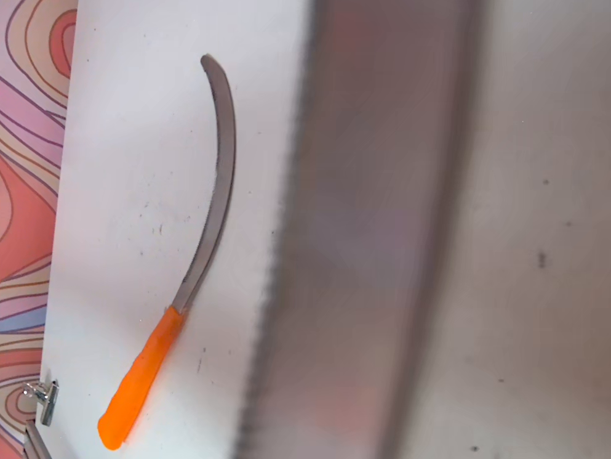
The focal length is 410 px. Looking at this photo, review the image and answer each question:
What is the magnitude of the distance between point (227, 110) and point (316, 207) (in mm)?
103

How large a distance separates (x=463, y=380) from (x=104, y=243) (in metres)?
0.348

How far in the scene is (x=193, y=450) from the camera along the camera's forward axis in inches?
10.03

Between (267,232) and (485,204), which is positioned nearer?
(485,204)

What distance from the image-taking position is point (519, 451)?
15.3 cm

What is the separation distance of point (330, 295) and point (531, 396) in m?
0.082

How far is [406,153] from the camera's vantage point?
0.197 m

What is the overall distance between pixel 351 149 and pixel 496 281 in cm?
8.3

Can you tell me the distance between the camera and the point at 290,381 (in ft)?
0.704

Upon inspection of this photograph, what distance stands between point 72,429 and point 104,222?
22.4 cm

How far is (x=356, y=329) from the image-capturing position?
0.645 feet

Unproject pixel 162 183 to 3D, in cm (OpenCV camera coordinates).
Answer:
(-11.7, -3.6, 32.7)

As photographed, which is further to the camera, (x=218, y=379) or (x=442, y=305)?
(x=218, y=379)

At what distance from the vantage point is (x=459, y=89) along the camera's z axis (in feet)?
0.615

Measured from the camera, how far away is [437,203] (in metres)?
0.184

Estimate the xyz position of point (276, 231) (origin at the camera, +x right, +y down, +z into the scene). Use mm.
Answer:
(-18, 2, 238)

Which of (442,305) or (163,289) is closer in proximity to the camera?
(442,305)

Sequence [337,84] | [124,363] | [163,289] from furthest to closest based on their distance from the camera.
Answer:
1. [124,363]
2. [163,289]
3. [337,84]

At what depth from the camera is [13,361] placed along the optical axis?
502mm

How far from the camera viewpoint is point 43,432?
0.458 m

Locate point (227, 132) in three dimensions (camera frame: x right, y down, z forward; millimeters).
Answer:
(-54, -59, 279)

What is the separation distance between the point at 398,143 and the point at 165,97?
0.728ft

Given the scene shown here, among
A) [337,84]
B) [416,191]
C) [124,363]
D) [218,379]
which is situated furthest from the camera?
[124,363]
